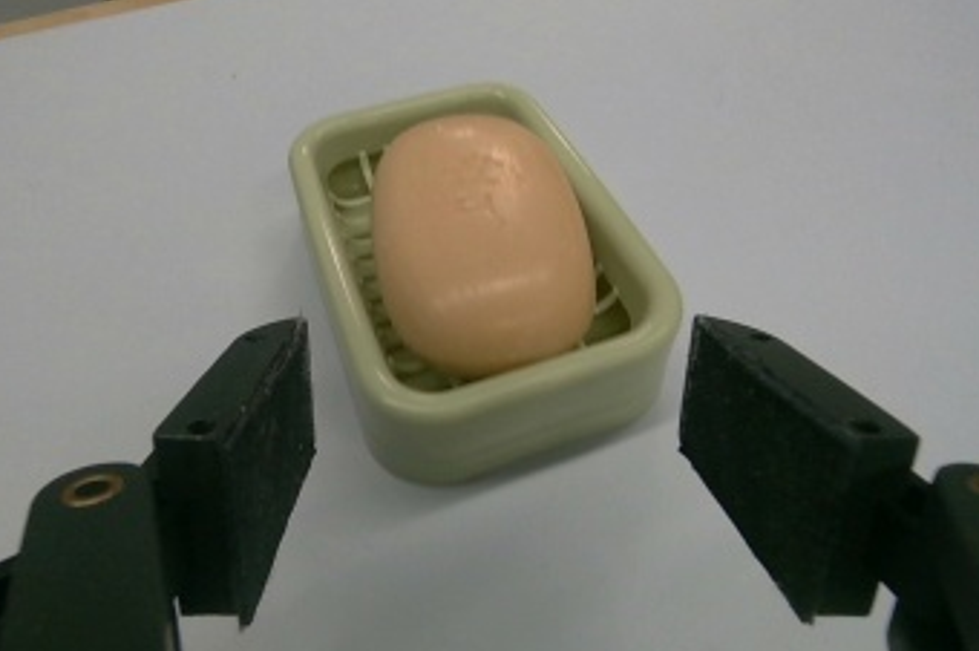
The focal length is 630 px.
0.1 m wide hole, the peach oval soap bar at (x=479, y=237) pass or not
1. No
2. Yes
2
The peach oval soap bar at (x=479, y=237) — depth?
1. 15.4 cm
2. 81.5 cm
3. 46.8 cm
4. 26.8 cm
1
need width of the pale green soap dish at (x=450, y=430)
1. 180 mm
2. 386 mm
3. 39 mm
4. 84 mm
4
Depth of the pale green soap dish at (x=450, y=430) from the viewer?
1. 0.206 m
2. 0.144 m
2
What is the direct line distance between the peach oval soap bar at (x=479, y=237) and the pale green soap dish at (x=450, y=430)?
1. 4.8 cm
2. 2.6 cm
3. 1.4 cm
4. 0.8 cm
1
